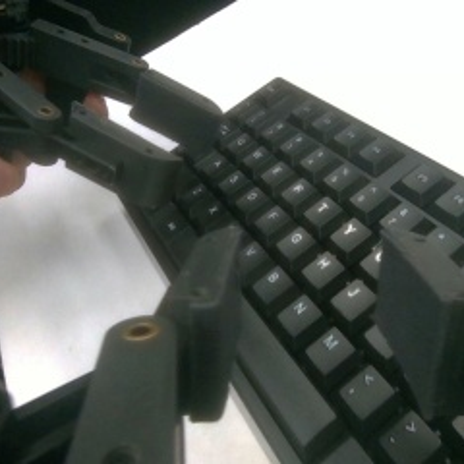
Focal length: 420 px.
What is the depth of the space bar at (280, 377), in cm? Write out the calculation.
True size ≈ 1.7 cm
Endpoints: (258, 394), (297, 366)
Size in pixels = √((297 - 258)² + (394 - 366)²) = 48 px
Depth = focal length · true size / size in pixels = 420 · 1.7 / 48 = 14.9 cm
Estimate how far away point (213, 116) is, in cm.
19.1
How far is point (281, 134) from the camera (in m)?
0.232
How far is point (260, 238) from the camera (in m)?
0.195
